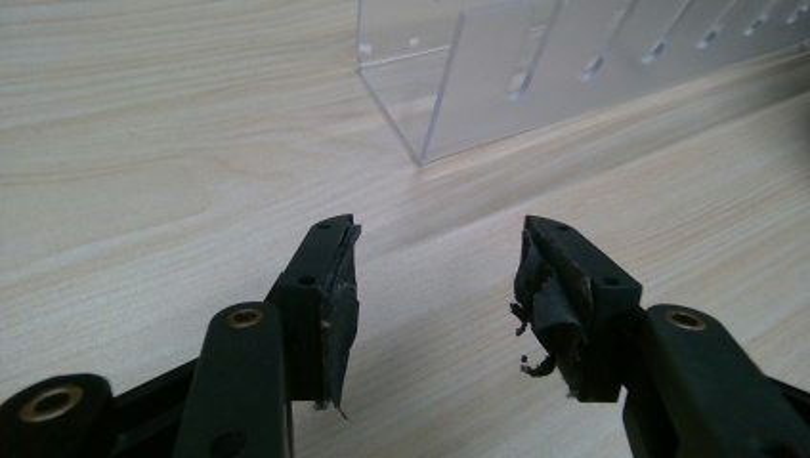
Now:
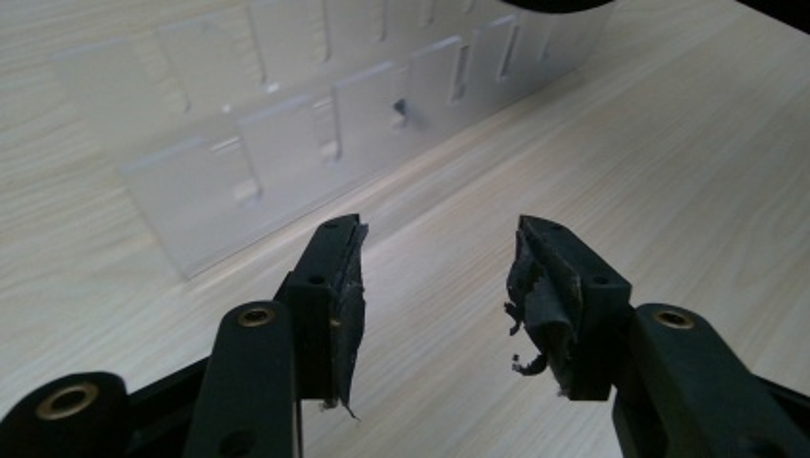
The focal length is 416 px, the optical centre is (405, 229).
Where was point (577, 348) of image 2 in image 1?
on the gripper
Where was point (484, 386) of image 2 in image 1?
hidden
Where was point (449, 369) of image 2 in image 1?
hidden
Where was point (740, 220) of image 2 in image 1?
out of view
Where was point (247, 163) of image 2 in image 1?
[542, 46]
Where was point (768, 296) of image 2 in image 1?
out of view
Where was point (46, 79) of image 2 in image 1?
out of view
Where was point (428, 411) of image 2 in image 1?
hidden
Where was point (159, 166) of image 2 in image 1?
[495, 19]
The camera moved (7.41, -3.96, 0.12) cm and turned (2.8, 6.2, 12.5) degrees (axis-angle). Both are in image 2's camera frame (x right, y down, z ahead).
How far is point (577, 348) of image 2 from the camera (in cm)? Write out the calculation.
Same point in image 1: it moves with the camera, so can't triangulate
Depth by eye ≈ 7.6 cm
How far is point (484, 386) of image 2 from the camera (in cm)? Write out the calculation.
Same point in image 1: hidden, so can't triangulate
Depth by eye ≈ 16.4 cm
